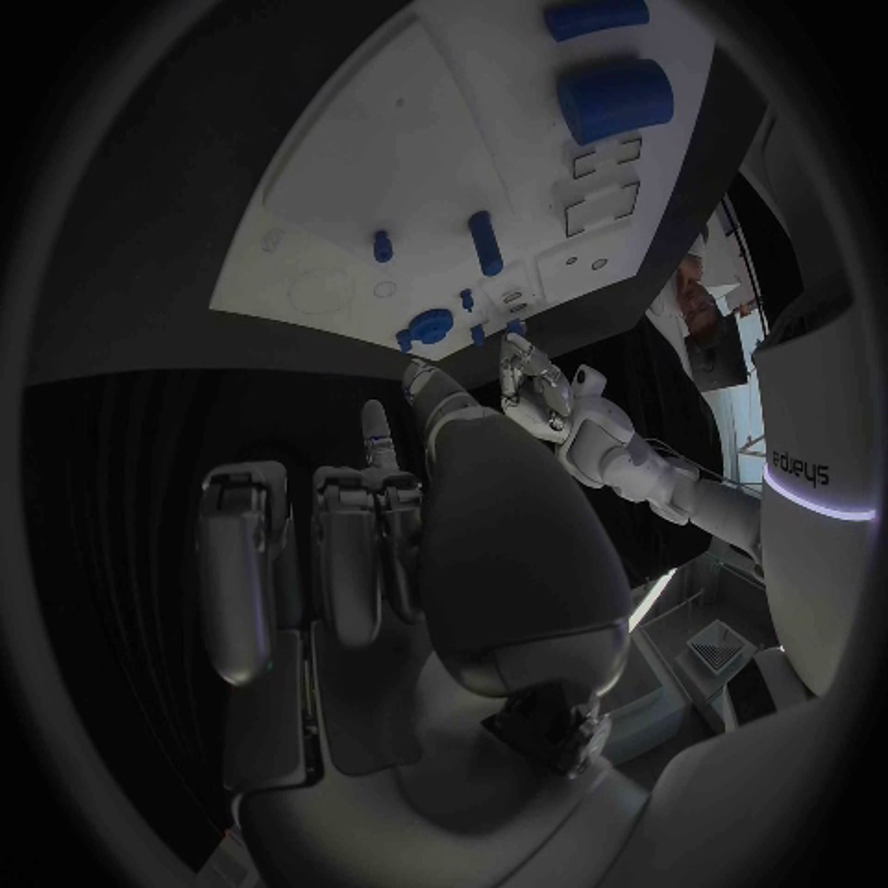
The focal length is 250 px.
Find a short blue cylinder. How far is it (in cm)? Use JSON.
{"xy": [481, 230], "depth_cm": 14.8}
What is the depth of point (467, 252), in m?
0.186
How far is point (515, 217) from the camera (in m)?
0.172
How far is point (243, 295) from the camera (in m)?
0.156
